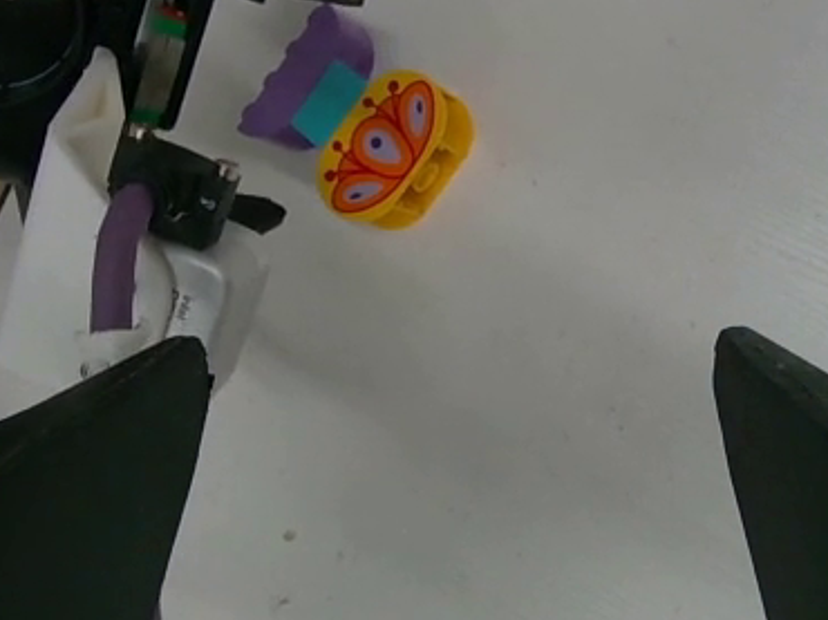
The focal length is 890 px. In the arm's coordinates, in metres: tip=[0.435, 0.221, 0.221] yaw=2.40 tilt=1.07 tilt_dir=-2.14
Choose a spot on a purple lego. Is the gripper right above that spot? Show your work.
Purple lego: at (334, 39)
Going straight down, the gripper lands at: (634, 372)
Offset right in the picture ≈ -0.107 m
Offset up in the picture ≈ 0.131 m
Picture right, in the arm's axes = (cos(yaw), sin(yaw)) = (cos(2.40), sin(2.40)) = (-0.737, 0.675)
Picture up, in the arm's axes = (-sin(yaw), cos(yaw)) = (-0.675, -0.737)
Move = offset right * picture right + offset up * picture up = -0.107 * (-0.737, 0.675) + 0.131 * (-0.675, -0.737) = (-0.010, -0.169) m
New position = tip + move = (0.435, 0.221) + (-0.010, -0.169) = (0.425, 0.052) m
Distance to move = sqrt((-0.010)^2 + (-0.169)^2) = 0.169 m
Lined up (within 0.02 m)? 0.169 >= 0.02, so no
